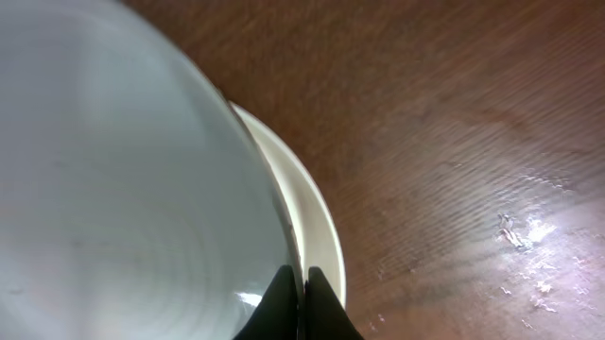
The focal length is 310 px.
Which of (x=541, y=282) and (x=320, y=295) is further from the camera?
(x=541, y=282)

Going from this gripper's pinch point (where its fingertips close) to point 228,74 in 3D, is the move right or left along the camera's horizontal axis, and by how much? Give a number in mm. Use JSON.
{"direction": "left", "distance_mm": 35}

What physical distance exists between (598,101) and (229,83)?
178 millimetres

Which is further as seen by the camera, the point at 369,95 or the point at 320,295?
the point at 369,95

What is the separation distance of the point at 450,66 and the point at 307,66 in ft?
0.224

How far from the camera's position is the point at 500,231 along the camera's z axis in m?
0.158

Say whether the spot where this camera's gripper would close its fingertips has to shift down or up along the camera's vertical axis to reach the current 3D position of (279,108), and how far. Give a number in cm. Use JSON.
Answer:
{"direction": "up", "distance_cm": 6.5}

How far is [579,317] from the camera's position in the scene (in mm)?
164

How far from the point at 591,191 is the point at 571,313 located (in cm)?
6.7

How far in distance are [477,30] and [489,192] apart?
0.258 feet

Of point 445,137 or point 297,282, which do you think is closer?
point 297,282

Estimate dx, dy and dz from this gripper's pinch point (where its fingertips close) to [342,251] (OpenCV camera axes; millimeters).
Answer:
(23, 10, 70)

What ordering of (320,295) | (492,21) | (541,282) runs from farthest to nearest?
(541,282)
(492,21)
(320,295)

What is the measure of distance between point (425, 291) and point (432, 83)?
4.32 inches

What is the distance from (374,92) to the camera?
15.0 centimetres

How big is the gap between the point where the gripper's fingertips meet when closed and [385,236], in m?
0.081

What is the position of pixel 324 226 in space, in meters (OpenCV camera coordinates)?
(0.013, 0.030, 0.160)

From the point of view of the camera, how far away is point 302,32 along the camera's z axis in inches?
5.77

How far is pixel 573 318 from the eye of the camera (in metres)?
0.164

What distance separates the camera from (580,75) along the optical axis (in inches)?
5.63

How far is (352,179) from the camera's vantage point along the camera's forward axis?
0.158 meters

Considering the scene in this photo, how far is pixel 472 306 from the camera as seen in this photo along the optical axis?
0.545 ft

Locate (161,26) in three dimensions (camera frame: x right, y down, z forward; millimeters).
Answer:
(-68, -70, 150)

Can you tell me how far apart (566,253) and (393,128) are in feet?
0.369

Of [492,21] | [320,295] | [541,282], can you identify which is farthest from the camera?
[541,282]

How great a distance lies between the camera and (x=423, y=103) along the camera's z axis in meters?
0.149

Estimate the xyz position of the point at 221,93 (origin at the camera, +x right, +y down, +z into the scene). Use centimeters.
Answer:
(-3.9, -3.7, 15.3)
